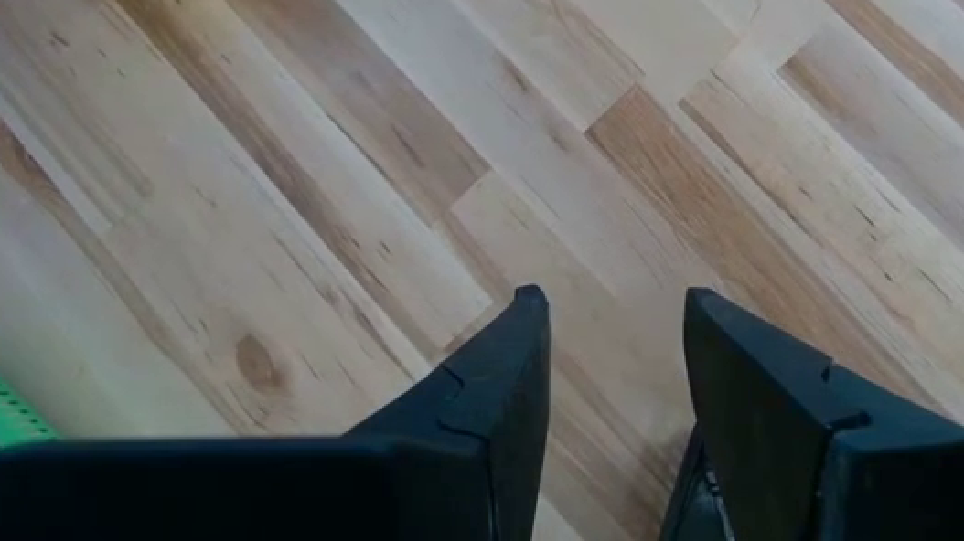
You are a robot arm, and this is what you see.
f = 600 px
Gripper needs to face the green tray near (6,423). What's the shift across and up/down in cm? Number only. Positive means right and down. [-27.7, 13.5]
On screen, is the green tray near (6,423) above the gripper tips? no
